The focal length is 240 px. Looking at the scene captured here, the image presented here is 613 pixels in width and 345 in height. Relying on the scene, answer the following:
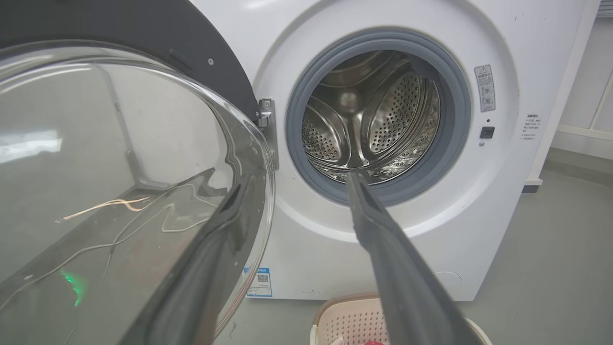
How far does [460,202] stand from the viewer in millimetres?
487

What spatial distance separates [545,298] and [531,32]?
0.723 metres

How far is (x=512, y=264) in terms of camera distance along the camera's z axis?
0.737 meters

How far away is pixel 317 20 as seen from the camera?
0.374 meters

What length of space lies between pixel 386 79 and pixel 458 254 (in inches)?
20.82

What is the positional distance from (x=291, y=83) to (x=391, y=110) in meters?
0.474

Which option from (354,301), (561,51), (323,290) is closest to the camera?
(561,51)

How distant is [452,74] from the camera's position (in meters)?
0.393

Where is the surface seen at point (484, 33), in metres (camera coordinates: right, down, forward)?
(0.287, -0.212, 0.362)

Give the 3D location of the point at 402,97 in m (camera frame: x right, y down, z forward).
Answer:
(0.308, -0.218, 0.746)

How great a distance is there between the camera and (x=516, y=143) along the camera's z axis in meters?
0.418

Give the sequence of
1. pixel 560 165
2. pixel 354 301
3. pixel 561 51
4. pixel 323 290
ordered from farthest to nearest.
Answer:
pixel 560 165
pixel 323 290
pixel 354 301
pixel 561 51

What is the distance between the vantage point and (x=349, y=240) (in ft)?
1.737

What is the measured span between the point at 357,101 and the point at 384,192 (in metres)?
0.395

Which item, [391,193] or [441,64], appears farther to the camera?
[391,193]

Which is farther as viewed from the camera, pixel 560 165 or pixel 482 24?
pixel 560 165

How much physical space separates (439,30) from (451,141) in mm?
197

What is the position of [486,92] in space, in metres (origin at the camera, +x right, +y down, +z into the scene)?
(0.319, -0.130, 0.404)

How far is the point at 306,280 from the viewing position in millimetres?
590

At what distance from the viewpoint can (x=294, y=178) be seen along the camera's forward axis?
495 mm

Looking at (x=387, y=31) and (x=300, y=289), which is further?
(x=300, y=289)

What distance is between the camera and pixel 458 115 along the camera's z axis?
16.63 inches

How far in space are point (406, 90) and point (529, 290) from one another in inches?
27.28
